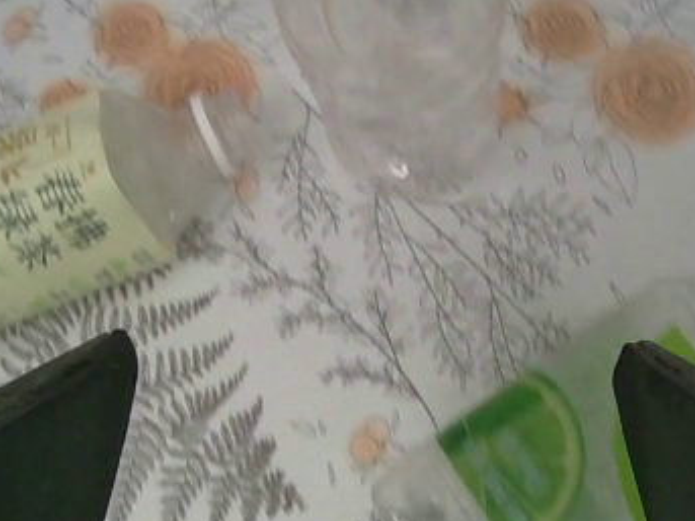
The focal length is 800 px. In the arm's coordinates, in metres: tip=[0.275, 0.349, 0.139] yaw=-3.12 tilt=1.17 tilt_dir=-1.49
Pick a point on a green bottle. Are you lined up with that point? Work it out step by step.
Green bottle: at (539, 481)
Where the gripper would land, going straight down: (429, 422)
Offset right in the picture ≈ 0.033 m
Offset up in the picture ≈ -0.021 m
Picture right, in the arm's axes = (cos(yaw), sin(yaw)) = (cos(-3.12), sin(-3.12)) = (-1.000, -0.022)
Picture up, in the arm's axes = (-sin(yaw), cos(yaw)) = (0.022, -1.000)
Move = offset right * picture right + offset up * picture up = 0.033 * (-1.000, -0.022) + (-0.021) * (0.022, -1.000) = (-0.033, 0.020) m
Target = tip + move = (0.275, 0.349) + (-0.033, 0.020) = (0.242, 0.369) m
Length of the move = sqrt((-0.033)^2 + 0.020^2) = 0.039 m
Lined up (within 0.02 m)? 0.039 >= 0.02, so no
